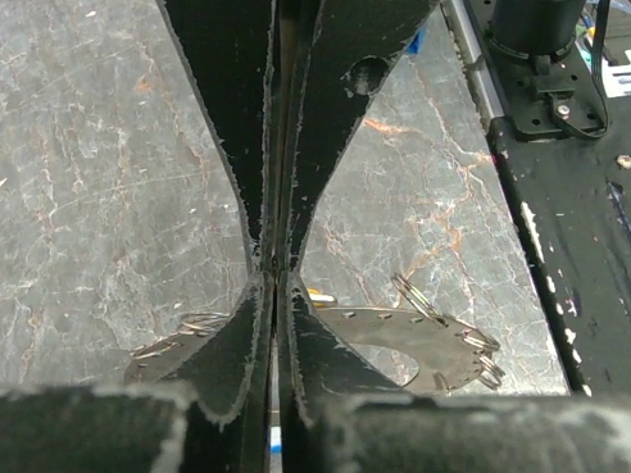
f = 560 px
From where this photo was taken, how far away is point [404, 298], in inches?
That's 13.8in.

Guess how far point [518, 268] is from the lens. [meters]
0.359m.

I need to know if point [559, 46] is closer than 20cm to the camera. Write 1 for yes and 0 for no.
0

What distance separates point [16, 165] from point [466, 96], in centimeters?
My estimate is 35.8cm.

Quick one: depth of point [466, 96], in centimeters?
Maybe 43.5cm.

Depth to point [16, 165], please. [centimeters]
42.2cm from the camera.

